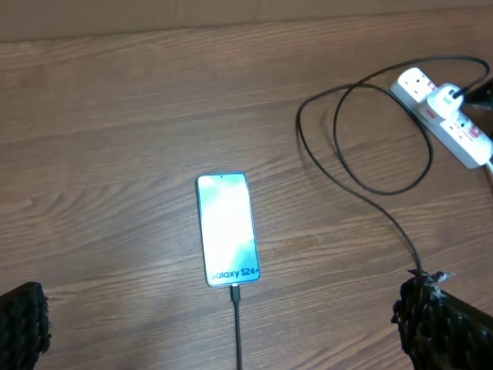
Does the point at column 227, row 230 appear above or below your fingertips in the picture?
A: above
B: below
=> A
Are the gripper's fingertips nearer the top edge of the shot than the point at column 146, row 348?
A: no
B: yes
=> B
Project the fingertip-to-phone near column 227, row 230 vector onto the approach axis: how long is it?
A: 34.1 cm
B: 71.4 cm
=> A
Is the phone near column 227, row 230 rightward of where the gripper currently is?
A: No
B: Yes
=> B
